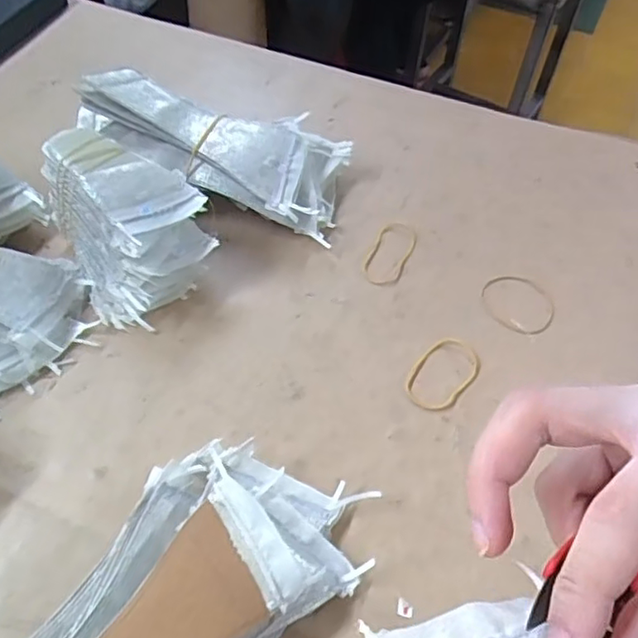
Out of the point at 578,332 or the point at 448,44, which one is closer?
the point at 578,332

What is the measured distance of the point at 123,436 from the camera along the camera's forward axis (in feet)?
1.18

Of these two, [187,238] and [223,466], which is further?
[187,238]

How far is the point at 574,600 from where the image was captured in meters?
0.16

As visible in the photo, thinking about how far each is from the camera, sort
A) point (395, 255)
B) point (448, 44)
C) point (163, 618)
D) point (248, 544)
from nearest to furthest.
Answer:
point (163, 618) < point (248, 544) < point (395, 255) < point (448, 44)

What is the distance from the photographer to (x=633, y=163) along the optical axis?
0.49 meters

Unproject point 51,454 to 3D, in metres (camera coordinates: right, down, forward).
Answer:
(-0.152, 0.077, 0.350)

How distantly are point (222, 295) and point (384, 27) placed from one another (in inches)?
48.12

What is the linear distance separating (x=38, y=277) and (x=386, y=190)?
0.26 metres

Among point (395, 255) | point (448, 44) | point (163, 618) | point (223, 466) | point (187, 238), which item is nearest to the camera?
point (163, 618)

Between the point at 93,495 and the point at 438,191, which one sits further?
the point at 438,191

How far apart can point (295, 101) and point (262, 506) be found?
14.75 inches

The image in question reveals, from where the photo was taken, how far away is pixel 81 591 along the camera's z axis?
28.6 centimetres

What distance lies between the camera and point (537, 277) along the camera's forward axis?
428 mm

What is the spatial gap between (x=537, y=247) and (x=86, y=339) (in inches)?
12.55

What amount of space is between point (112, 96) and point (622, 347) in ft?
1.26

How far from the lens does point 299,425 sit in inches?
14.47

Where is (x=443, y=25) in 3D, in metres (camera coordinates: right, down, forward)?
(0.379, -0.891, 1.860)

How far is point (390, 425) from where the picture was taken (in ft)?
1.20

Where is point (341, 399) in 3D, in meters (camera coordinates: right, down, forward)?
(0.014, 0.049, 0.377)

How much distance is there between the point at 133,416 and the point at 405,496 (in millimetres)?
166

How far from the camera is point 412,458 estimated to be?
1.165 ft

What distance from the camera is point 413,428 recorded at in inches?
14.37
